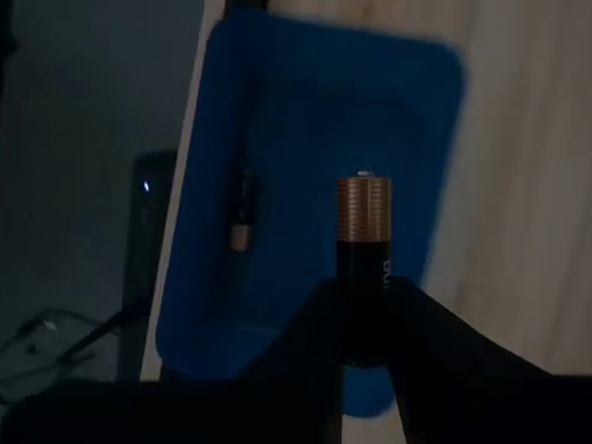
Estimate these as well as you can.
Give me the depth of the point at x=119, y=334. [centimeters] 113.8 centimeters
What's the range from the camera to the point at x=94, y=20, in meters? 1.121 meters
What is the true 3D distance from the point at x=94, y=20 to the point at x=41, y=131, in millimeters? 337 millimeters
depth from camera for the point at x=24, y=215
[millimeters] 1186 millimeters
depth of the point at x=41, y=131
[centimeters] 116.3 centimeters
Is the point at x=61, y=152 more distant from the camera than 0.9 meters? Yes
